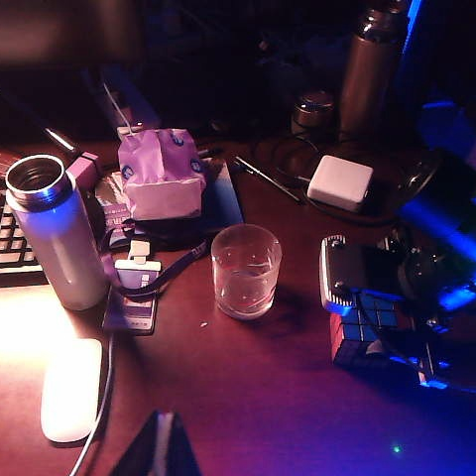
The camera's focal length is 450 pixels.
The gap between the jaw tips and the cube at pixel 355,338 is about 15.6 in.
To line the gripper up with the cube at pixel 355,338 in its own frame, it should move 6.1 in to the right and 9.0 in down.
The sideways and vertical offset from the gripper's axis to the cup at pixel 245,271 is 2.0 in to the right and 8.4 in down.
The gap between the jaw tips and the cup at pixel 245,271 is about 17.4 in.
